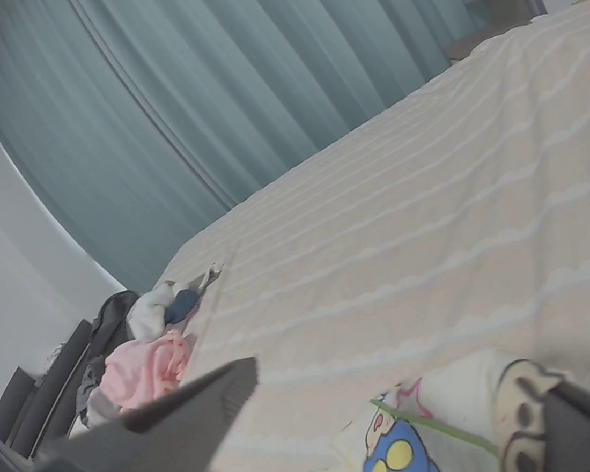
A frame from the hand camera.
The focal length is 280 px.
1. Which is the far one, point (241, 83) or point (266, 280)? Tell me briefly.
point (241, 83)
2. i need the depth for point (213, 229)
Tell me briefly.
Looks like 129.2 cm.
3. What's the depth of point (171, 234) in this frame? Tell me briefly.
I'd say 193.8 cm.
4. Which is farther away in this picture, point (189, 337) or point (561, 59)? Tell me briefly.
My answer is point (189, 337).
